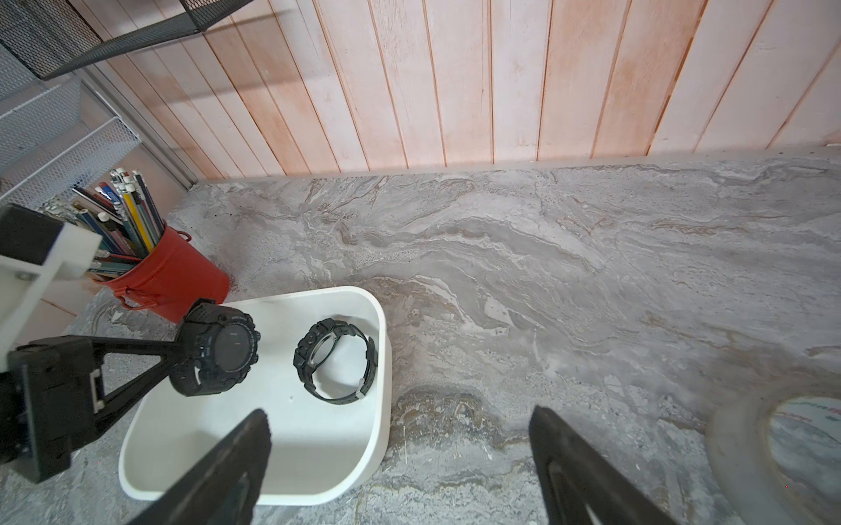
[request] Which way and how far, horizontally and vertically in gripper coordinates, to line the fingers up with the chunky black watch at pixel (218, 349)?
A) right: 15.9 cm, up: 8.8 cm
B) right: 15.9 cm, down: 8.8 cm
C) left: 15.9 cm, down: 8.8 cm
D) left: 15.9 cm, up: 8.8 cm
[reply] C
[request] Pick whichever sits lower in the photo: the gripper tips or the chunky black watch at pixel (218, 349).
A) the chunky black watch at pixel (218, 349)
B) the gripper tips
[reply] B
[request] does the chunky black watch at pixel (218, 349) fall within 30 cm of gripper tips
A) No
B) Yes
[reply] B
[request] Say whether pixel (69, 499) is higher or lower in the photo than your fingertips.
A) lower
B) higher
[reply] A
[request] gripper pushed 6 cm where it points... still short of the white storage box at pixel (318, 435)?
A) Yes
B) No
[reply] A
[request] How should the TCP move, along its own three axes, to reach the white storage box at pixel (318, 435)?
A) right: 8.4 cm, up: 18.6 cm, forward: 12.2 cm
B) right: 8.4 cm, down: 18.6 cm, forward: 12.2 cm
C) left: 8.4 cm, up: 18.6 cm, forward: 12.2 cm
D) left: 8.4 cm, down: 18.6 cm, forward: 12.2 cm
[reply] D
